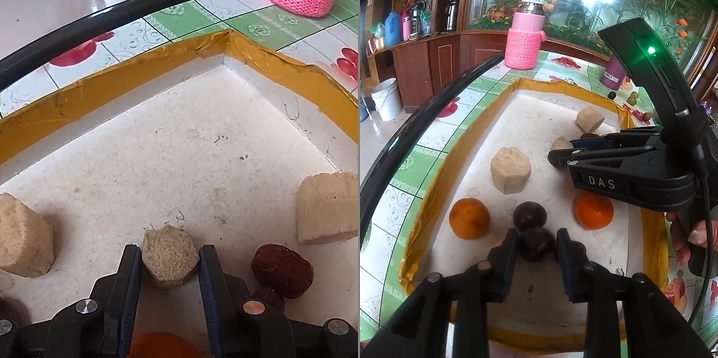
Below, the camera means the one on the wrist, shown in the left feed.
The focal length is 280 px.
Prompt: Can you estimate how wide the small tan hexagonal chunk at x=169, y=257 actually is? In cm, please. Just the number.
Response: 2.2

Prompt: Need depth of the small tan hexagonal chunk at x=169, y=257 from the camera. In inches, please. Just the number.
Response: 4.4

